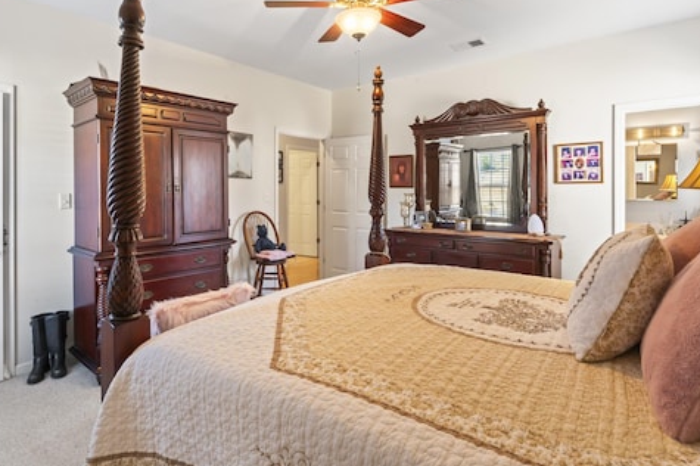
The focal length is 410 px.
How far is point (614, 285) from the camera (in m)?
1.05
